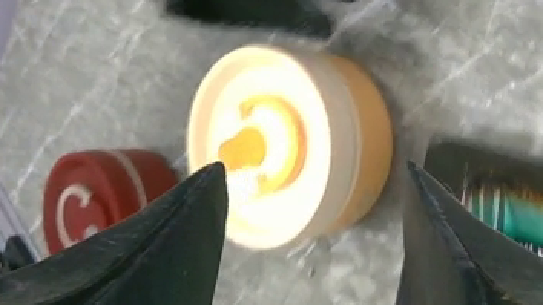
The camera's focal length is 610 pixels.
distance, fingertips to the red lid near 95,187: 0.366 meters
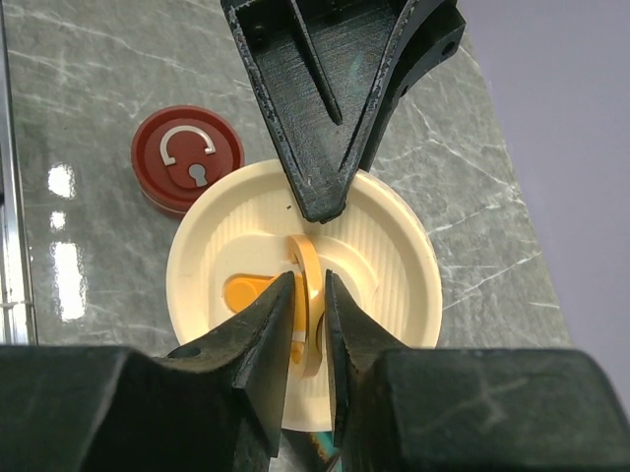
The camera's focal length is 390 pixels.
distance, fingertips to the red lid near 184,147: 0.317 meters
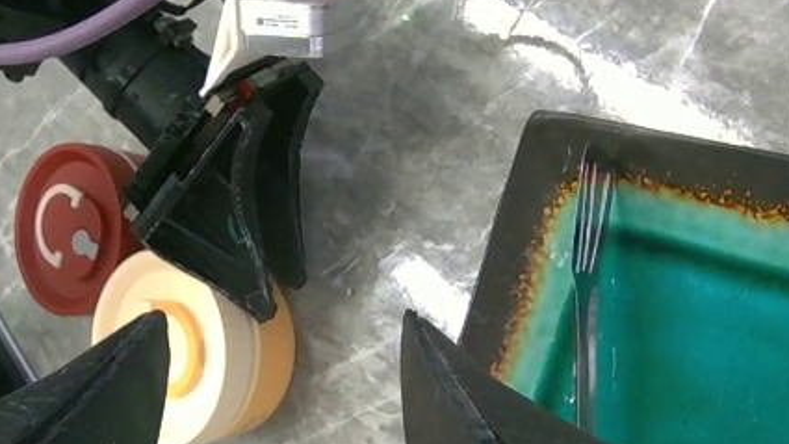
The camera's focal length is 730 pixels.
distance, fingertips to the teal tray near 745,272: 0.232 meters
